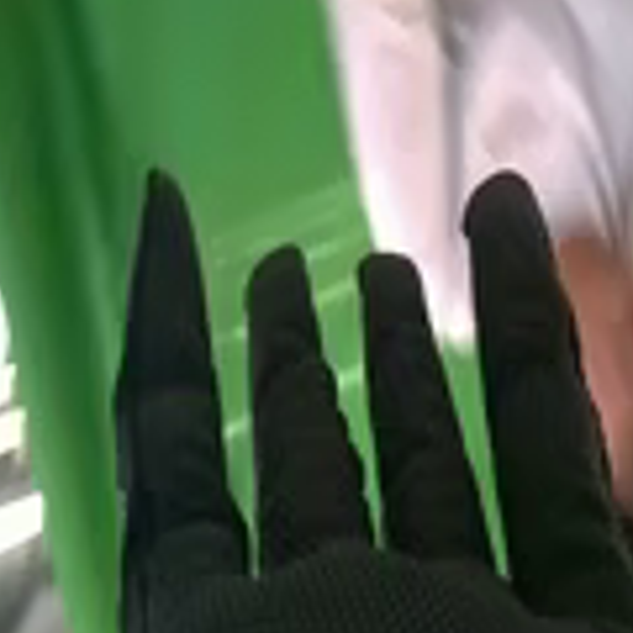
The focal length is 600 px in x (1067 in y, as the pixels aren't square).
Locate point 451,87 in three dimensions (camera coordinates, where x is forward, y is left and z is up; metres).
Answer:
(0.651, -0.152, 0.145)

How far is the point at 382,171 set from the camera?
26.50 inches

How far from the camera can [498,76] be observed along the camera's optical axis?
0.649m

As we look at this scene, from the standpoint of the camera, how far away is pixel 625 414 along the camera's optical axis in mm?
614

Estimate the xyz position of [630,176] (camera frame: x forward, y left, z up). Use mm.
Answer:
(672, -377, 94)

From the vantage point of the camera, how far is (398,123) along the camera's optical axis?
66.1cm

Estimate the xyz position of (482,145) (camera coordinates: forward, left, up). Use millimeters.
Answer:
(658, -190, 110)

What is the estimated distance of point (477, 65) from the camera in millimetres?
647

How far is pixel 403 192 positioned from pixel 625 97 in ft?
0.893

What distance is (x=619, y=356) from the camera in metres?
0.621

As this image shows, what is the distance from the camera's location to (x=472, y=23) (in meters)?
0.642

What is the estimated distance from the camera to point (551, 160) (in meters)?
0.661

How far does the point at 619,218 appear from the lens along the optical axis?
676 millimetres

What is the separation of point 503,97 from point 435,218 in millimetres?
110
